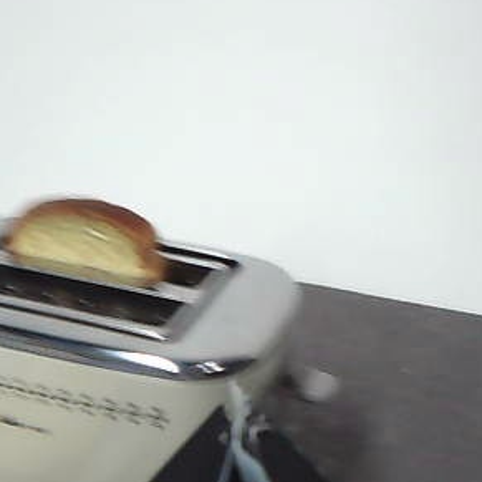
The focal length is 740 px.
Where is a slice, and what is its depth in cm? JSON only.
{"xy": [85, 239], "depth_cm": 45.6}
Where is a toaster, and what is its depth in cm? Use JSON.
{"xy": [52, 383], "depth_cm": 40.2}
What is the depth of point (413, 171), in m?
0.780
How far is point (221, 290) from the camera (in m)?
0.459
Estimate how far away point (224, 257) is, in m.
0.501
